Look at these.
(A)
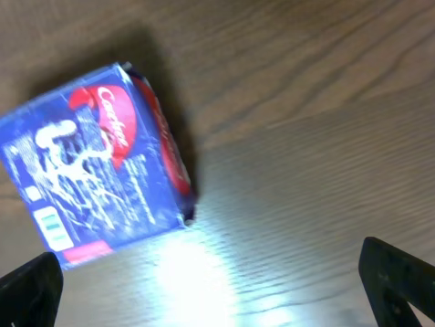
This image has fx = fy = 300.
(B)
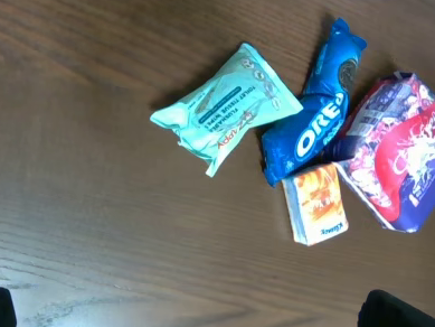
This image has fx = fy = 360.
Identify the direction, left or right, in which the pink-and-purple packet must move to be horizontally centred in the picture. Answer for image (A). Right
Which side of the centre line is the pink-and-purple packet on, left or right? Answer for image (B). Right
